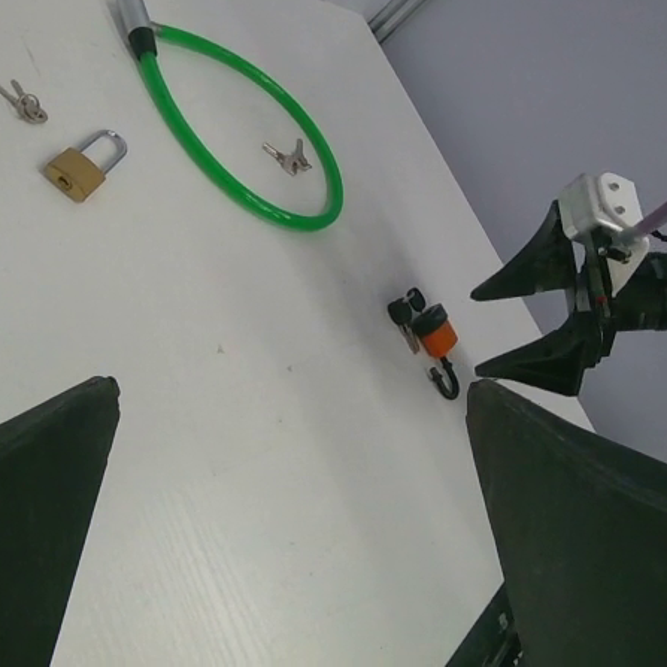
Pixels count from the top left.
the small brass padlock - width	27 mm.
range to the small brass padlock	367 mm.
